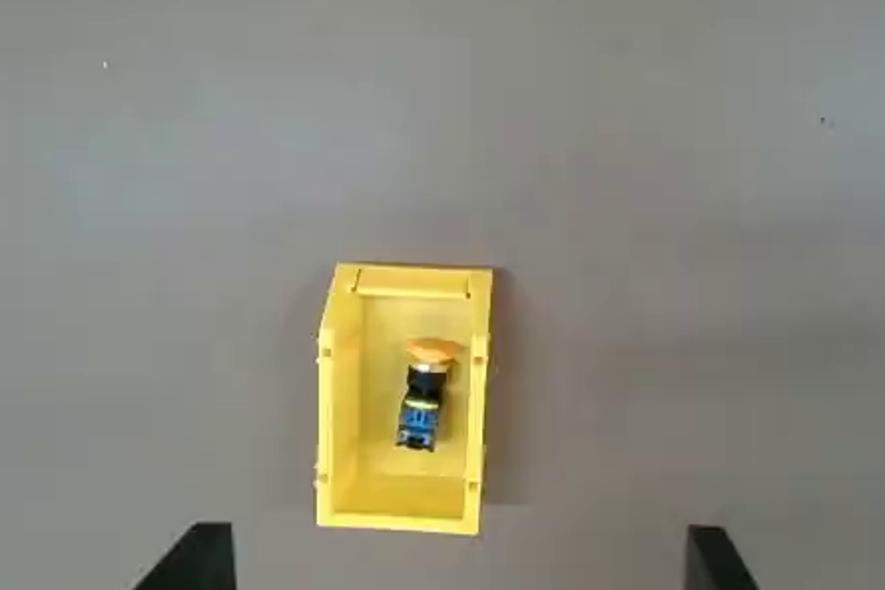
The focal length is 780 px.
How big is the sideways gap from the hand to the orange cap at (433, 351), and which way?
2.1 inches to the left

How far is the orange cap at (433, 351) in front of your fingers, counting only the gripper's forward direction?
16.3 inches

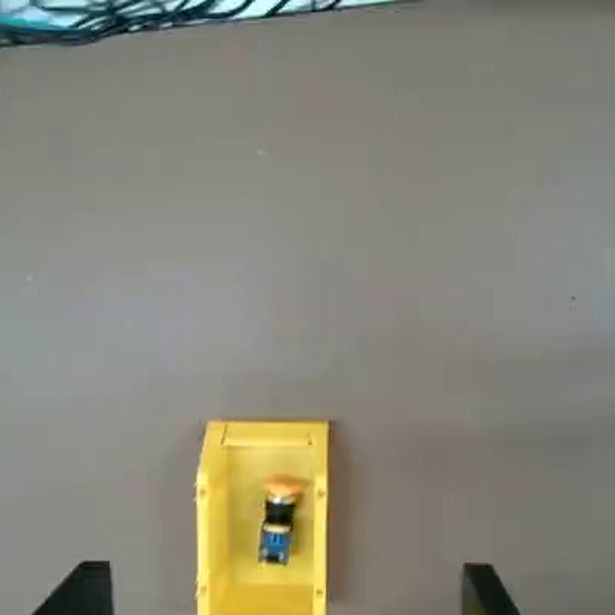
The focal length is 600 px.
How big is the sideways gap from the hand to the orange-capped bottle at (275, 519), and which way?
1.7 inches to the left

How far is the orange-capped bottle at (275, 519) in front of your fingers, counting only the gripper's forward direction?
15.6 inches

